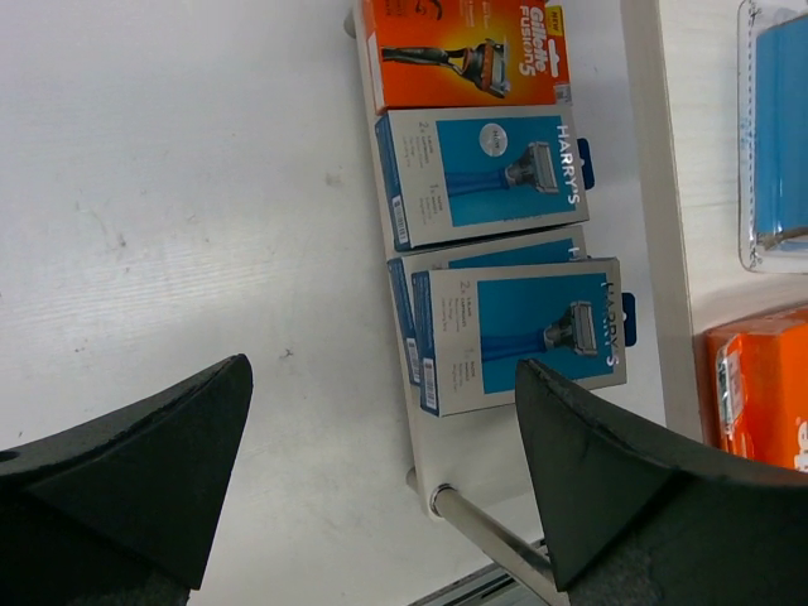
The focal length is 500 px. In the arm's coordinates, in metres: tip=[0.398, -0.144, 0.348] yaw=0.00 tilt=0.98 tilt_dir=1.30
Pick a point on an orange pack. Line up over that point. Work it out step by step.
Orange pack: pixel (759, 354)
Going straight down, the gripper lands at: (264, 339)
Offset right in the picture ≈ 0.115 m
Offset up in the picture ≈ 0.004 m
Picture right, in the arm's axes = (cos(yaw), sin(yaw)) = (cos(0.00), sin(0.00)) = (1.000, 0.000)
Picture up, in the arm's axes = (-sin(yaw), cos(yaw)) = (0.000, 1.000)
Move = offset right × picture right + offset up × picture up = 0.115 × (1.000, 0.000) + 0.004 × (0.000, 1.000) = (0.115, 0.004) m
Target = tip + move = (0.398, -0.144) + (0.115, 0.004) = (0.513, -0.140) m
Length of the move = √(0.115² + 0.004²) = 0.115 m
Lined up before moving (within 0.02 m)? 0.115 ≥ 0.02, so no
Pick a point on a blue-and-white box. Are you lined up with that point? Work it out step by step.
Blue-and-white box: pixel (486, 318)
Going straight down, the gripper lands at: (264, 339)
Offset right in the picture ≈ 0.156 m
Offset up in the picture ≈ 0.020 m
Picture right, in the arm's axes = (cos(yaw), sin(yaw)) = (cos(0.00), sin(0.00)) = (1.000, 0.000)
Picture up, in the arm's axes = (-sin(yaw), cos(yaw)) = (0.000, 1.000)
Move = offset right × picture right + offset up × picture up = 0.156 × (1.000, 0.000) + 0.020 × (0.000, 1.000) = (0.156, 0.020) m
Target = tip + move = (0.398, -0.144) + (0.156, 0.020) = (0.554, -0.124) m
Length of the move = √(0.156² + 0.020²) = 0.157 m
Lined up (within 0.02 m)? 0.157 ≥ 0.02, so no
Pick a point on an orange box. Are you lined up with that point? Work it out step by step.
Orange box: pixel (438, 53)
Going straight down, the gripper lands at: (264, 339)
Offset right in the picture ≈ 0.129 m
Offset up in the picture ≈ 0.247 m
Picture right, in the arm's axes = (cos(yaw), sin(yaw)) = (cos(0.00), sin(0.00)) = (1.000, 0.000)
Picture up, in the arm's axes = (-sin(yaw), cos(yaw)) = (0.000, 1.000)
Move = offset right × picture right + offset up × picture up = 0.129 × (1.000, 0.000) + 0.247 × (0.000, 1.000) = (0.129, 0.247) m
Target = tip + move = (0.398, -0.144) + (0.129, 0.247) = (0.527, 0.103) m
Length of the move = √(0.129² + 0.247²) = 0.279 m
Lined up (within 0.02 m)? 0.279 ≥ 0.02, so no
